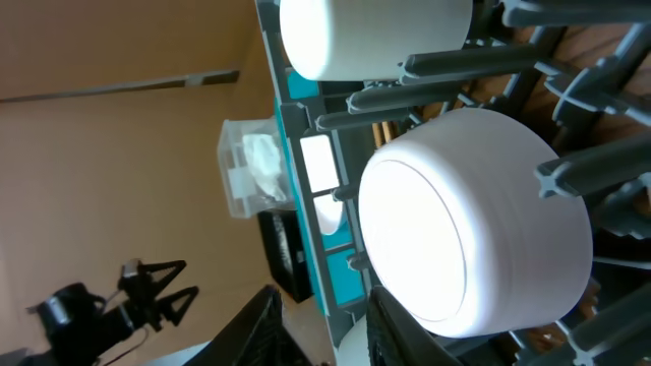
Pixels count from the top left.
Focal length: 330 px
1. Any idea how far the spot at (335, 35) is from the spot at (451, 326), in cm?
About 13.9 cm.
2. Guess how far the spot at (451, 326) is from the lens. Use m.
About 0.146 m.
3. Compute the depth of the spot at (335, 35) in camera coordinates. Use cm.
About 14.6 cm.
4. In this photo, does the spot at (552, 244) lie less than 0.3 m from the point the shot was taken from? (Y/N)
Y.
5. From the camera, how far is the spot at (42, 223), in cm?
About 90.2 cm.
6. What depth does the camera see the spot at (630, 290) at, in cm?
About 14.9 cm.
